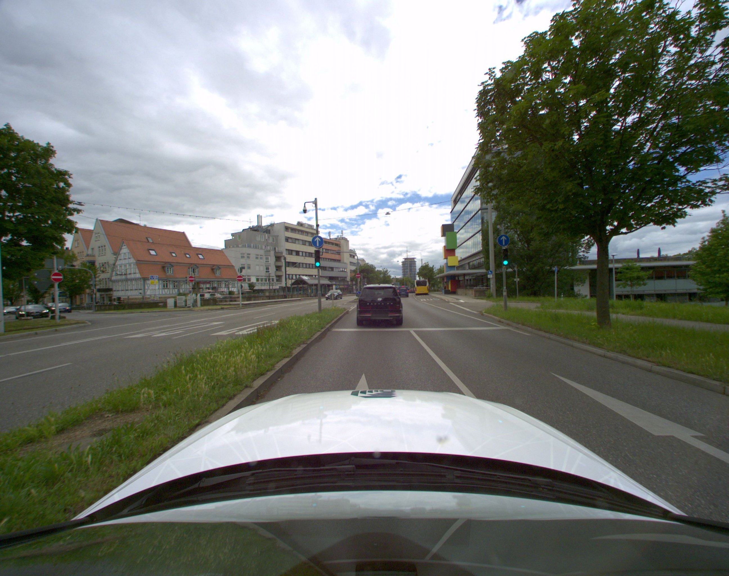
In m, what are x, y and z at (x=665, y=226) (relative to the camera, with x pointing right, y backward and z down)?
(8.06, -7.43, -1.60)

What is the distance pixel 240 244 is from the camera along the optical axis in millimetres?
75588

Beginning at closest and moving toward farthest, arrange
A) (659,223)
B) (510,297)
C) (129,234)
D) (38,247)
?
(659,223) < (38,247) < (510,297) < (129,234)

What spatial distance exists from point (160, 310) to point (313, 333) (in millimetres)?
27942

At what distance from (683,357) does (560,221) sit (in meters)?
4.31

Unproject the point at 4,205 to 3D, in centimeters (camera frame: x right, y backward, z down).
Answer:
(-1913, -1427, -420)

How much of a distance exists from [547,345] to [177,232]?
270 feet

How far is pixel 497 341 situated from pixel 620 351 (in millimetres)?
2500

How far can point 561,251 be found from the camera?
25977mm

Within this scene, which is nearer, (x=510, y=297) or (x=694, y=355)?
(x=694, y=355)

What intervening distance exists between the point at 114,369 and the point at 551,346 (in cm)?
961

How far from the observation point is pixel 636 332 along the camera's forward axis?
6444mm

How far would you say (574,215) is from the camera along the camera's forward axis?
7445 mm

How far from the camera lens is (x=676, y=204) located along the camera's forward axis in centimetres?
687

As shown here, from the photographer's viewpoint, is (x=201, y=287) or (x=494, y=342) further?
(x=201, y=287)

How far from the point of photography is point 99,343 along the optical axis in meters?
8.53

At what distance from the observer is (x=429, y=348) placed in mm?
6747

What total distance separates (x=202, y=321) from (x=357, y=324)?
957 centimetres

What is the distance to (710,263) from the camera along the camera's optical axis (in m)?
23.3

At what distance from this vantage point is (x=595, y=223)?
8198 mm

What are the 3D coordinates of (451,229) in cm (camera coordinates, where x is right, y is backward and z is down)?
(1421, -4720, -975)

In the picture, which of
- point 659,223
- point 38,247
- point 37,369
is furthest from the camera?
point 38,247
